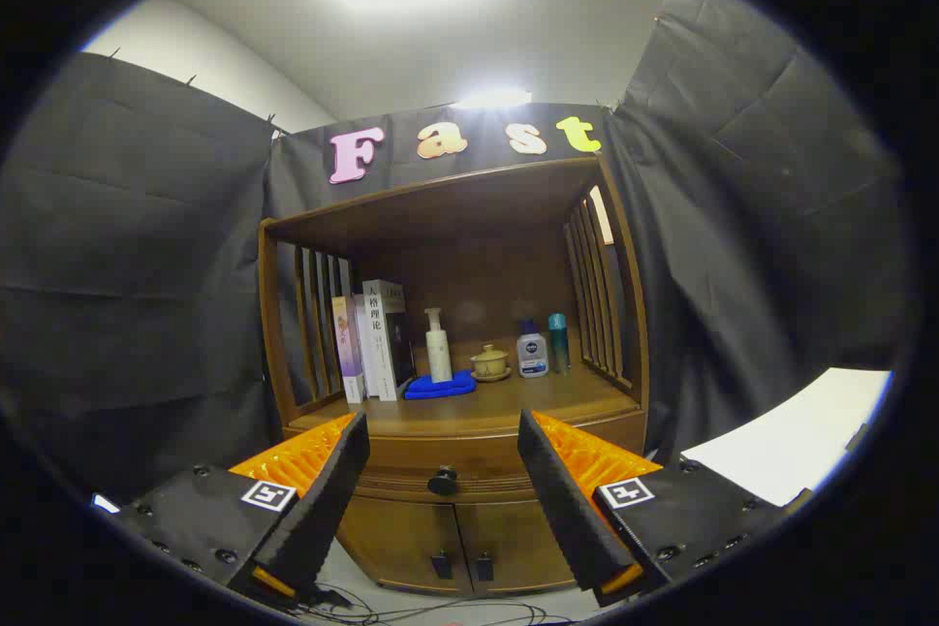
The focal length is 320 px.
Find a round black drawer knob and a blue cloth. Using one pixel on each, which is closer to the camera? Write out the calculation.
Round black drawer knob: at (442, 484), depth ≈ 34.0 cm
Blue cloth: at (424, 390), depth ≈ 57.9 cm
Comparison: 34.0 < 57.9
Answer: round black drawer knob
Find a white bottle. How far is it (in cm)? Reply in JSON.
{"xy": [437, 338], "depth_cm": 64.7}
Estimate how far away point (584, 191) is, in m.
0.47
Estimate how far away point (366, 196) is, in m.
0.44
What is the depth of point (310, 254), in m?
0.61
